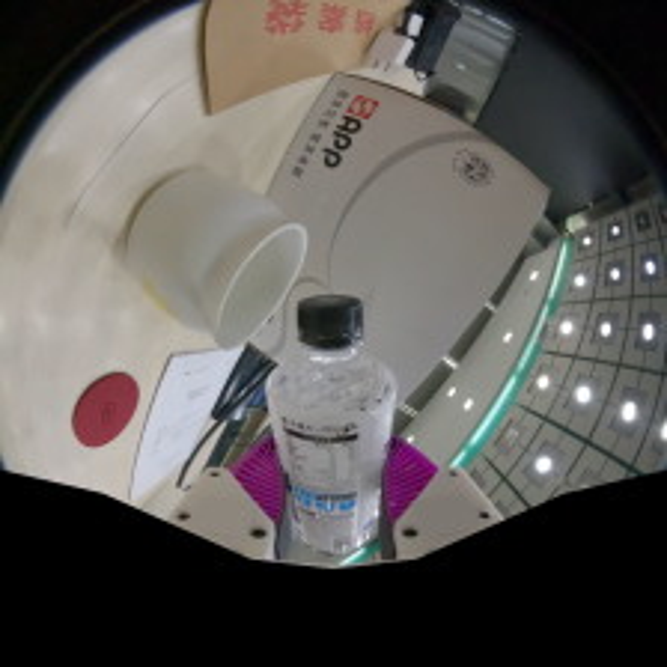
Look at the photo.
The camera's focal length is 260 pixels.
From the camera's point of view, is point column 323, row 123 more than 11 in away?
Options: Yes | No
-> No
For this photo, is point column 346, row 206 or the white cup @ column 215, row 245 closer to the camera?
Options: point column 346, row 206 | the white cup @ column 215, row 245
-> the white cup @ column 215, row 245
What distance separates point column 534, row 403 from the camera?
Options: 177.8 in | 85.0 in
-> 85.0 in
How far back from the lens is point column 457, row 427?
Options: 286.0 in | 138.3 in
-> 138.3 in
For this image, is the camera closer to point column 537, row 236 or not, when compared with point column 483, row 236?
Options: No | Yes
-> No
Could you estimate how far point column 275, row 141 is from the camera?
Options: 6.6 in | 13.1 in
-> 6.6 in
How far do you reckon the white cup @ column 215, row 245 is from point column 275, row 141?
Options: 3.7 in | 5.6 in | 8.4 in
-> 5.6 in
